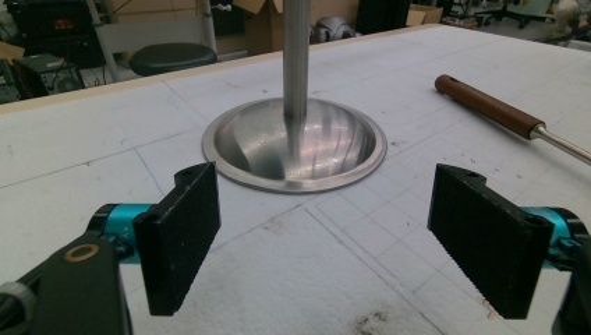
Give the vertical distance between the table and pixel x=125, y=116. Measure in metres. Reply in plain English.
Its height is 0.000 m.
